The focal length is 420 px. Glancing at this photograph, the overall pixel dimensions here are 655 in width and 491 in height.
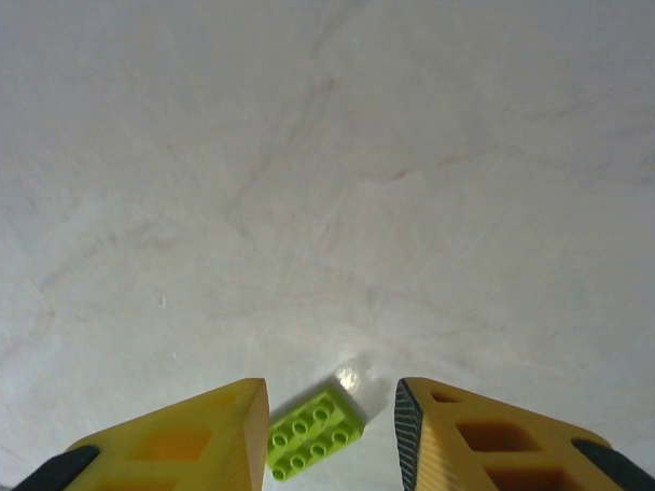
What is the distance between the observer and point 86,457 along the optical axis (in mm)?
61

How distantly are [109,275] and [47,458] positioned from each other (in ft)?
0.545

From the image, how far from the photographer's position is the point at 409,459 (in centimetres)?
8.2

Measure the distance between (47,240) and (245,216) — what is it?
0.142m

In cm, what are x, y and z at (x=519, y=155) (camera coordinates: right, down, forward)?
(8.5, -4.0, 18.6)

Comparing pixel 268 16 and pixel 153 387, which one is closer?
pixel 268 16

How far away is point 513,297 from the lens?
0.655 ft

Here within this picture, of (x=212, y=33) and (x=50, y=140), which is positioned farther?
(x=50, y=140)

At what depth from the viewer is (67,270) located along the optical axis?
26.9 centimetres

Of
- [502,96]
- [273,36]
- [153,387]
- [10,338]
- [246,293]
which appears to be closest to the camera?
[502,96]

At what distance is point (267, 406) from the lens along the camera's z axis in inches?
3.75

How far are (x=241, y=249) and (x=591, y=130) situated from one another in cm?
17.5

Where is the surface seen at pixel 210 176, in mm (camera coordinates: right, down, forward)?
(-63, -38, 228)

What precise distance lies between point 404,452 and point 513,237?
136 mm

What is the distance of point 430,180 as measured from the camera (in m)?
0.198

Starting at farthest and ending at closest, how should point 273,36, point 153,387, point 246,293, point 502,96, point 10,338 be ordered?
1. point 10,338
2. point 153,387
3. point 246,293
4. point 273,36
5. point 502,96

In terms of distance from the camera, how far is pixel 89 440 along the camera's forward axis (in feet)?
0.216

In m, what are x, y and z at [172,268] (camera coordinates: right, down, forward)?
(-0.091, 0.014, 0.247)

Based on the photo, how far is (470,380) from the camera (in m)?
0.214

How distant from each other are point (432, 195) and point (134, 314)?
19.3cm

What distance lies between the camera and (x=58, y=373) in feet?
0.957

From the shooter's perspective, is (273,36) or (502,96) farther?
(273,36)

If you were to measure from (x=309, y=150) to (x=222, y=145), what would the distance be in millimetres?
48
